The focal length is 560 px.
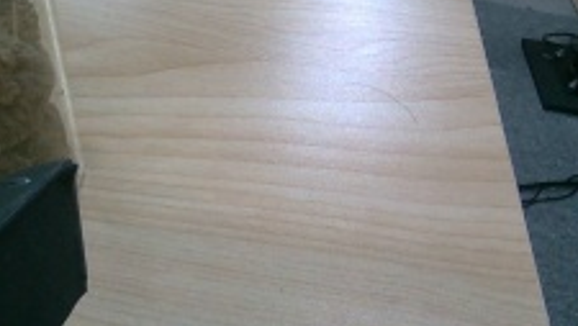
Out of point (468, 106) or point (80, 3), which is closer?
point (468, 106)

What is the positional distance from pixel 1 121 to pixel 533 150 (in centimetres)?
127.4

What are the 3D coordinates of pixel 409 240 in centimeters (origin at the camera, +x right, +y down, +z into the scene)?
(3.4, 2.1, 15.6)

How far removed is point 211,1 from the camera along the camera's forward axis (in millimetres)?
235

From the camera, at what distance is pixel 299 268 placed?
146mm

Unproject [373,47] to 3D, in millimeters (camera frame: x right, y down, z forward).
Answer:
(34, -46, 222)

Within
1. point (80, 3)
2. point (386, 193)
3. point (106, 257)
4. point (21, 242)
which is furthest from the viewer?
point (80, 3)

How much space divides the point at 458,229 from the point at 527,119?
1.274 meters

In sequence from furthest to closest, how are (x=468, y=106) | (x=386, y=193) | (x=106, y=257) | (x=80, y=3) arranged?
1. (x=80, y=3)
2. (x=468, y=106)
3. (x=386, y=193)
4. (x=106, y=257)

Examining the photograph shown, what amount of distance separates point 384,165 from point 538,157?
1.167m

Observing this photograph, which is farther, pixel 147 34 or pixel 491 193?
pixel 147 34

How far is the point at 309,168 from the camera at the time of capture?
0.172m

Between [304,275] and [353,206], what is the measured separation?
2.8 cm

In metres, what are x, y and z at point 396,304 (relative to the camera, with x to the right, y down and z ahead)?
(0.027, 0.035, 0.141)

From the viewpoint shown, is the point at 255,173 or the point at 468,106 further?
the point at 468,106

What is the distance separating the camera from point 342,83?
8.03 inches

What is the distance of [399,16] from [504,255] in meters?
0.125

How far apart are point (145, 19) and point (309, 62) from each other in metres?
0.069

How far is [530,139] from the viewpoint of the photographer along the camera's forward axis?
4.140 feet

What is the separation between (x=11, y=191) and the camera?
0.258ft

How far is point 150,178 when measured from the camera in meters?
0.162

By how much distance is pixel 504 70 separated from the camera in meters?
1.458

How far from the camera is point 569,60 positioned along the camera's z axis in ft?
4.781
